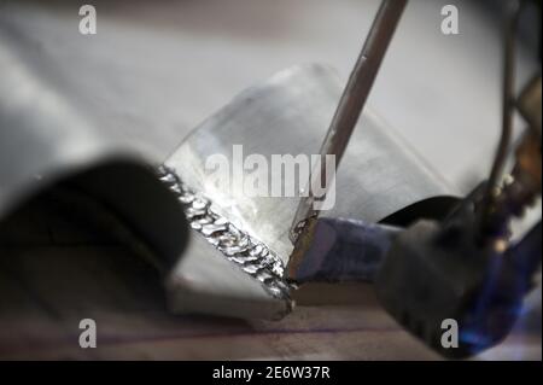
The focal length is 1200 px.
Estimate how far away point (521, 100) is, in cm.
28.8
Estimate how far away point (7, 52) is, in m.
0.350
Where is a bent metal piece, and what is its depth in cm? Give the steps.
Pixel: (264, 222)
Endpoints: (168, 280), (373, 114)
Size in the image = √((373 - 168)² + (280 - 114)²) = 264 px
Actual size ≈ 9.0 cm
Depth = focal length × actual size / size in the image = 1200 × 9.0 / 264 = 40.9 cm
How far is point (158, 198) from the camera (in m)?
0.315
